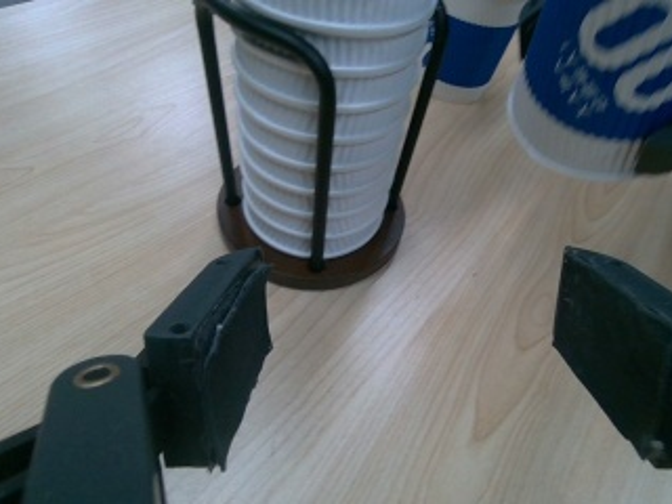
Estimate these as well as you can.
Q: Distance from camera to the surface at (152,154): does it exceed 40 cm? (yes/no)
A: no
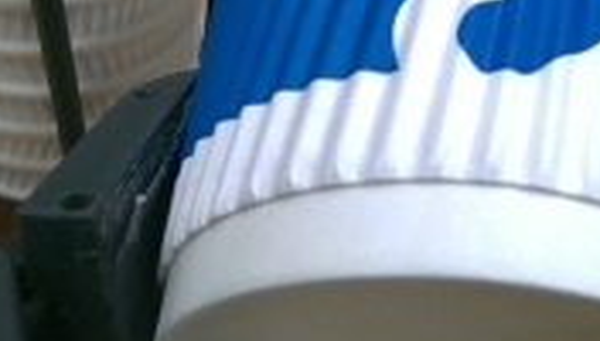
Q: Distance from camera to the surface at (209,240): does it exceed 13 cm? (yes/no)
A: no
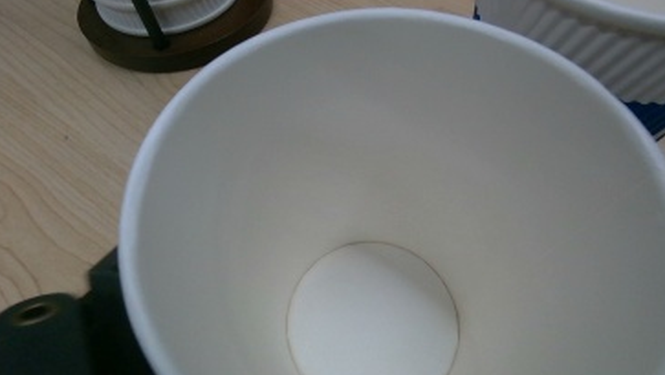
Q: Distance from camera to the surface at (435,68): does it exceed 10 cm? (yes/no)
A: no
